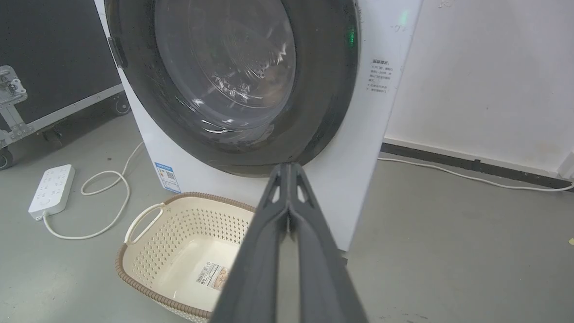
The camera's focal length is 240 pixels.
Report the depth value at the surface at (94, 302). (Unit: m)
0.526 m.
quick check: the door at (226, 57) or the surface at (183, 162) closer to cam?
The door at (226, 57).
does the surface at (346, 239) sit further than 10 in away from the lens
Yes.
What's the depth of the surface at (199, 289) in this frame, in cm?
55.1 cm.
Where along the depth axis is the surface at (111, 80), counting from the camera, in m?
1.116 m.
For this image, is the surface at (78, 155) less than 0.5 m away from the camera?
No.
